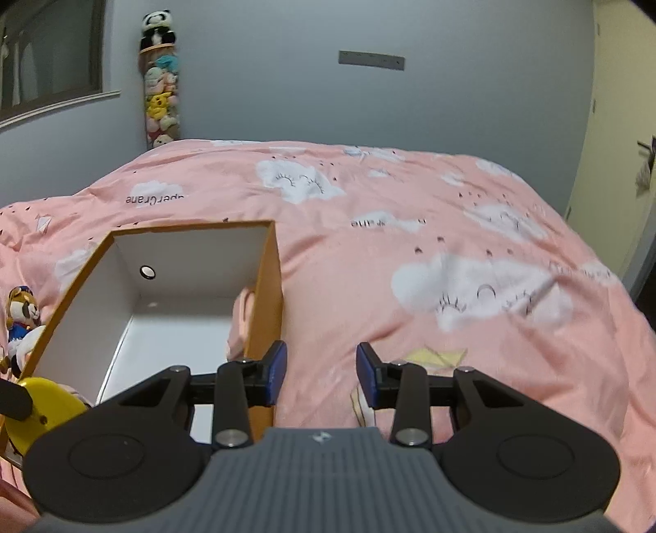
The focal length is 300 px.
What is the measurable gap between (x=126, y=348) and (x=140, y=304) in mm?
74

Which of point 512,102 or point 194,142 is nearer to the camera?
point 194,142

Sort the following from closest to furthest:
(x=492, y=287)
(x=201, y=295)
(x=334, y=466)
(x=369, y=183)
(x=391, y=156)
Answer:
(x=334, y=466)
(x=492, y=287)
(x=201, y=295)
(x=369, y=183)
(x=391, y=156)

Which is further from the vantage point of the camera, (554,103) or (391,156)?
(554,103)

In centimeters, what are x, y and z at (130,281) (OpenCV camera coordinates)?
(-26.2, 0.7, 36.4)

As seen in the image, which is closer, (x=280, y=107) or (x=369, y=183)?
(x=369, y=183)

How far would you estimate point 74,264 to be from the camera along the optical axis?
39.0 centimetres

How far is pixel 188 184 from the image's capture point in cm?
69.4

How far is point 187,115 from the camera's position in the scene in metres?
1.95

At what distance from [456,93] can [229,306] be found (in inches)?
81.18

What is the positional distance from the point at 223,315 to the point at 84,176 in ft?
6.11

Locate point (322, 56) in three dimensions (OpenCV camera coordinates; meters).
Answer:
(-0.003, -1.443, 1.653)

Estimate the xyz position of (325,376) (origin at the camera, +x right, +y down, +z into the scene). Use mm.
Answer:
(3, 88, 262)

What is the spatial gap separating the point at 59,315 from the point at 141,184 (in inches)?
22.22

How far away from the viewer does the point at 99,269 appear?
0.978 ft

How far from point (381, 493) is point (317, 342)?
25.9cm

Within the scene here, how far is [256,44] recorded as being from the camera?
1.63m

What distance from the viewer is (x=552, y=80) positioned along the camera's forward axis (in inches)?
54.96

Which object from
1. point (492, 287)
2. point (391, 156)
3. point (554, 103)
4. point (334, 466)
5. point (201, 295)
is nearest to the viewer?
point (334, 466)

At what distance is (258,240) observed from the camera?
33.9cm

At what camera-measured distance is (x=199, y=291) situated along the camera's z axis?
38.7 cm

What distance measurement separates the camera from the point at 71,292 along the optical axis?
0.805 feet
